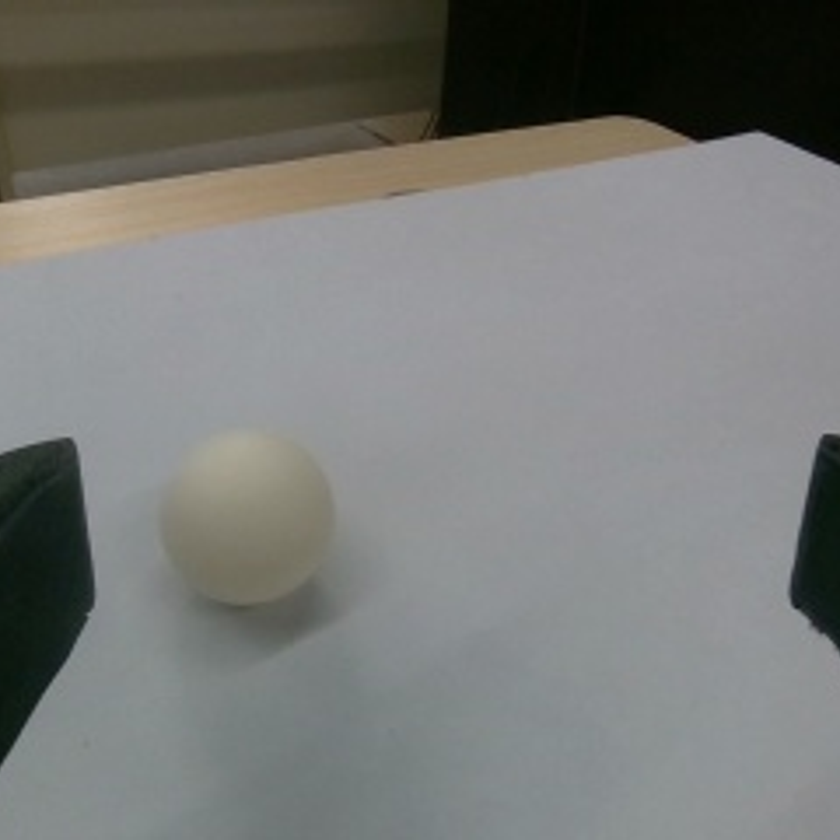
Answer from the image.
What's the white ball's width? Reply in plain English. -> 0.036 m, roughly.
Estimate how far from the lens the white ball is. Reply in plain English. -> It's about 0.162 m away.
